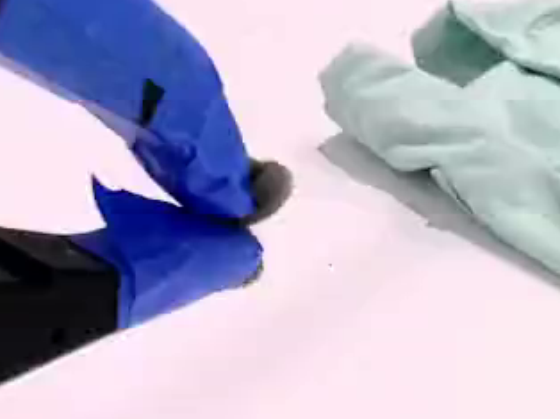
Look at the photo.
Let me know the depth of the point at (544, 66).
0.244m
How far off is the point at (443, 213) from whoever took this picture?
0.202m
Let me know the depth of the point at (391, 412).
0.141m
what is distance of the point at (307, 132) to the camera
0.279m
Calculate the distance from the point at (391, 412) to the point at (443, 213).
0.077m
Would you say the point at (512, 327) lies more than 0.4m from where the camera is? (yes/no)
no
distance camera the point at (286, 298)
0.185m
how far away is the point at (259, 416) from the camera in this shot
0.150m
